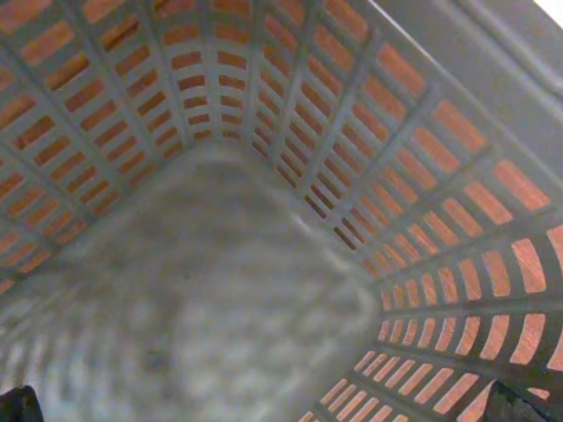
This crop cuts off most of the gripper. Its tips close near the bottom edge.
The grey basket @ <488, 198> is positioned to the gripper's right.
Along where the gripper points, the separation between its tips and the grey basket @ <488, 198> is 0.122 m.
